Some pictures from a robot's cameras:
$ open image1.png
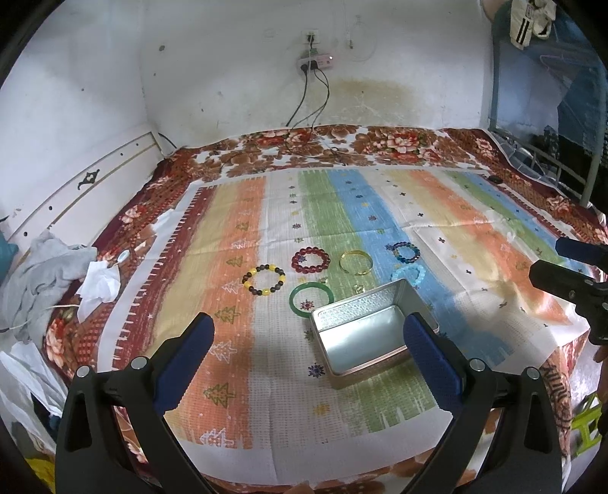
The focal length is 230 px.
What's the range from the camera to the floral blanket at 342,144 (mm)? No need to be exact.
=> ~1037 millimetres
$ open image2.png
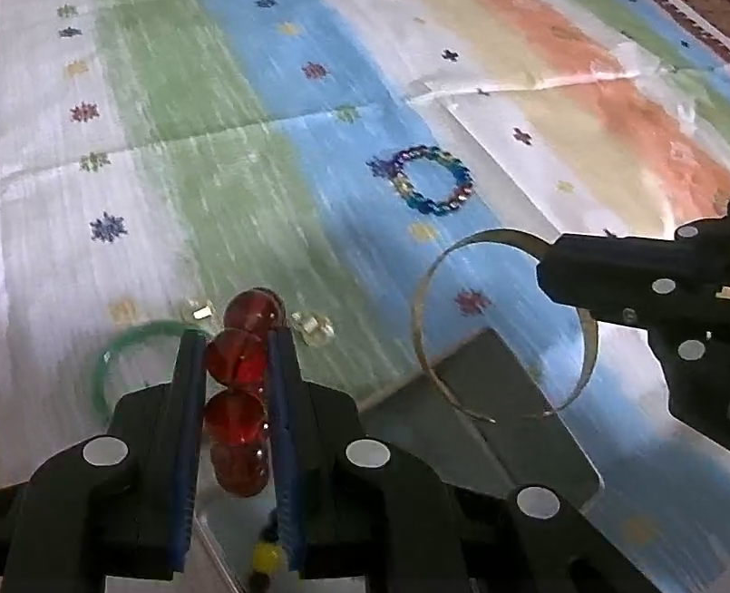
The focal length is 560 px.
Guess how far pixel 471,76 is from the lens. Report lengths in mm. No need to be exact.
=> ~476 millimetres
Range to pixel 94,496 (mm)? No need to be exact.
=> ~66 millimetres
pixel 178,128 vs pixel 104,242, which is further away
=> pixel 178,128
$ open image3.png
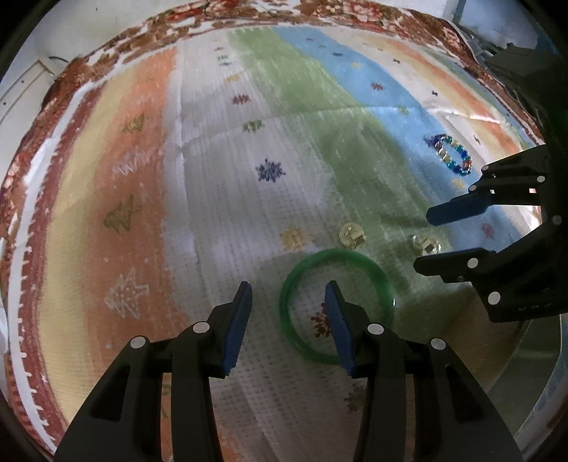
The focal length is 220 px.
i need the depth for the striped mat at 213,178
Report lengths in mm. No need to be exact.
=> ~163 millimetres
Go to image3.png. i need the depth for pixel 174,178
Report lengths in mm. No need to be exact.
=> ~162 millimetres
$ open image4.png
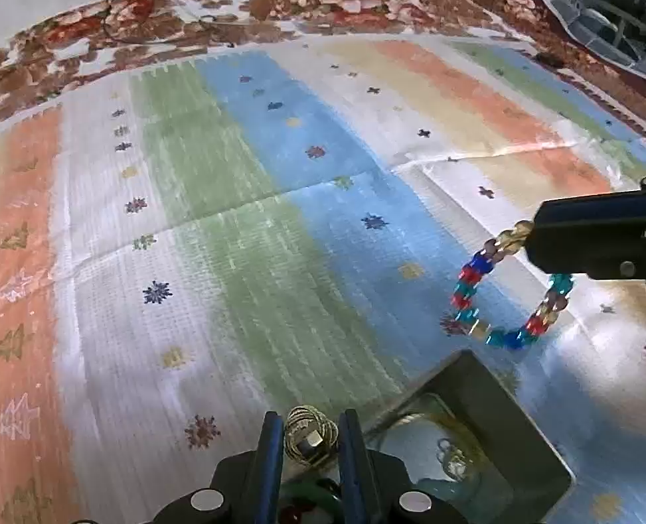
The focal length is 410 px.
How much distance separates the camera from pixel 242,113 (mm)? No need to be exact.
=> ~480 millimetres
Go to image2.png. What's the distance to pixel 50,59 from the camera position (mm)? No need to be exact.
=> ~381 millimetres
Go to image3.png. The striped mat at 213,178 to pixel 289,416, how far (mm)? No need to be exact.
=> ~179 millimetres
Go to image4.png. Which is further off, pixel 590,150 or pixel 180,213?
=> pixel 590,150
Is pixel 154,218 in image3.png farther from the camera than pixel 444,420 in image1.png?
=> no
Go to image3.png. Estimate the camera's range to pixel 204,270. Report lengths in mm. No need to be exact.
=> ~133 millimetres
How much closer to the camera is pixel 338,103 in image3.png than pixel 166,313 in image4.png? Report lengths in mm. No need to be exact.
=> 71 millimetres
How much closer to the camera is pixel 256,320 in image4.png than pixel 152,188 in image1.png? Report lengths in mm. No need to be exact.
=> 554 millimetres
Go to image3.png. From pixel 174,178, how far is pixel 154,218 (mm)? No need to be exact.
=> ~39 millimetres
